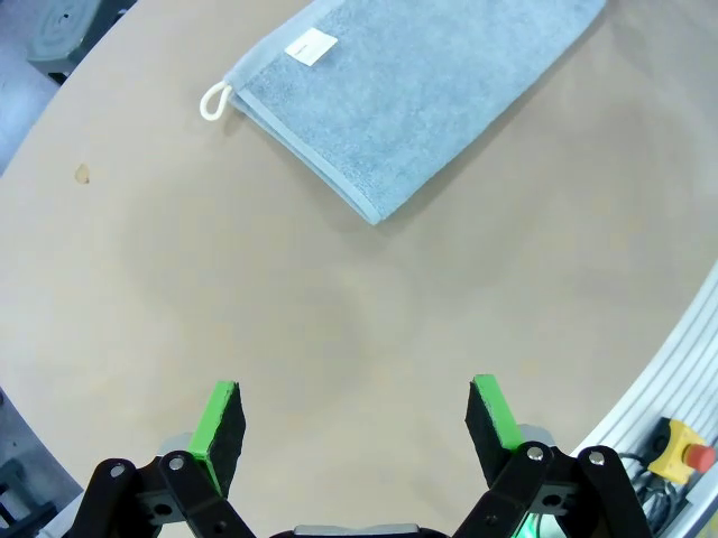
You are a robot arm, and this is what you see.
### Would you say pixel (375, 213) sits under 50 cm away from the camera? True or false?
True

### Work out how far pixel (600, 225) is from the camera's viewpoint. [cm] A rough figure will do.
Maybe 30 cm.

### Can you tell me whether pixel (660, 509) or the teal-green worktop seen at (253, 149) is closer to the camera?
This photo doesn't show any teal-green worktop.

### Give the pixel coordinates of the towel.
(415, 91)

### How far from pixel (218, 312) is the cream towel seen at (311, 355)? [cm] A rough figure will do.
I'd need a view that shows the cream towel, and this one doesn't.

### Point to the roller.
There isn't a roller in this view.

